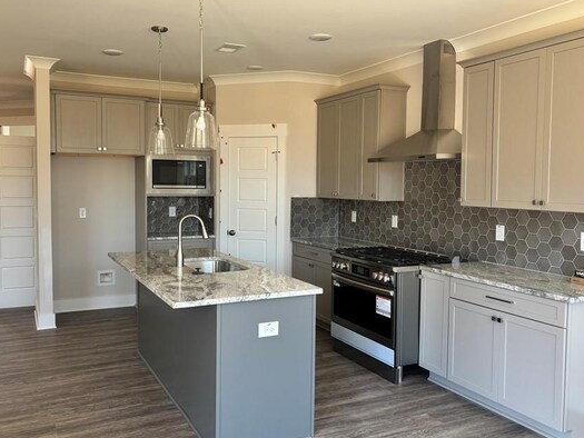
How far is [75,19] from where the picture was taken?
4.05 meters

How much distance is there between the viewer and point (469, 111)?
405 cm

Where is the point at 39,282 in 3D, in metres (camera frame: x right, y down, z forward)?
(-2.66, 0.67, 5.70)

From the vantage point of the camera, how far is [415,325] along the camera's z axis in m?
4.27

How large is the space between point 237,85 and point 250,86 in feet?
0.51

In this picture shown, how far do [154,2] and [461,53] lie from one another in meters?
2.54

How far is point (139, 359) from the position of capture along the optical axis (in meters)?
4.76

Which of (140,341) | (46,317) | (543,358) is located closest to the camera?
(543,358)

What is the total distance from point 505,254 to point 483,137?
94 centimetres

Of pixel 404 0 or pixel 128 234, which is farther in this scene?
pixel 128 234

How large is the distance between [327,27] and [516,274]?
2328 mm

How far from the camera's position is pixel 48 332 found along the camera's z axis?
555 cm

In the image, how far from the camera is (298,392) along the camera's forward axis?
10.8ft

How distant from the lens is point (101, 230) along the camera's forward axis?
6.61 m

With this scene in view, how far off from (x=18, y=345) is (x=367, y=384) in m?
3.29

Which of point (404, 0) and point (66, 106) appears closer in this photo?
point (404, 0)

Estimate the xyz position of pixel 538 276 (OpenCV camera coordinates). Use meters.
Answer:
(1.69, 0.39, 3.75)

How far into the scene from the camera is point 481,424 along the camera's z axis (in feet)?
11.7

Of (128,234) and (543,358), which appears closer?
(543,358)

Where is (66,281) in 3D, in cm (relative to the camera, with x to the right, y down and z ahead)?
(-268, 75, 645)

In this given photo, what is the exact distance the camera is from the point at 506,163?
12.4ft

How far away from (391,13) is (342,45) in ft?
3.09

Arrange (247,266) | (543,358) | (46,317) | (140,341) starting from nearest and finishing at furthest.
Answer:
1. (543,358)
2. (247,266)
3. (140,341)
4. (46,317)
